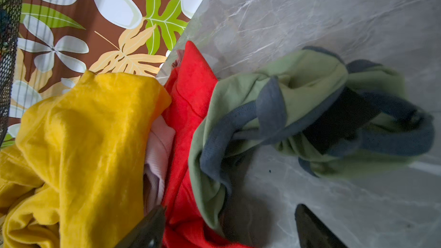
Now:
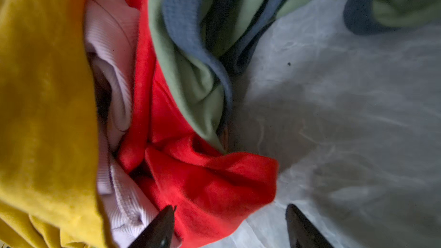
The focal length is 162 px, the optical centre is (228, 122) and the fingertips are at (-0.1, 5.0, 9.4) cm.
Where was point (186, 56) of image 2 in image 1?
[207, 174]
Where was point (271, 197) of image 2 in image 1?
out of view
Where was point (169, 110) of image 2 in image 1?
[187, 202]
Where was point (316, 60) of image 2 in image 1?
[286, 174]
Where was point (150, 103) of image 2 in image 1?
[175, 198]
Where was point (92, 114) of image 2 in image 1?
[140, 205]
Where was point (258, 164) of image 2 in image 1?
out of view
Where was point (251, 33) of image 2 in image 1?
[246, 152]
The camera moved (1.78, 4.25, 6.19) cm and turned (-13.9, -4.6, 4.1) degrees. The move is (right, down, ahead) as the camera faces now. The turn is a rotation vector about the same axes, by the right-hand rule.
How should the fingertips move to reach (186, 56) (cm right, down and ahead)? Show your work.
Same point in image 1: (207, 174)
Lens distortion: small, but non-square pixels can throw off triangulation
Estimated depth ≈ 9.0 cm
Right of the camera ≈ -2.3 cm
Down from the camera ≈ -3.4 cm
Offset = (right, down, depth) - fingertips = (-2.3, -3.4, 9.0) - (-0.1, 5.0, 9.4) = (-2.2, -8.4, -0.4) cm
Would closing now pinch that exact spot? no
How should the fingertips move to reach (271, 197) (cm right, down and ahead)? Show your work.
Same point in image 1: out of view, so can't triangulate
Estimated depth ≈ 9.2 cm
Right of the camera ≈ 2.5 cm
Down from the camera ≈ 4.1 cm
Offset = (right, down, depth) - fingertips = (2.5, 4.1, 9.2) - (-0.1, 5.0, 9.4) = (2.6, -0.9, -0.2) cm
Would closing now pinch that exact spot? maybe
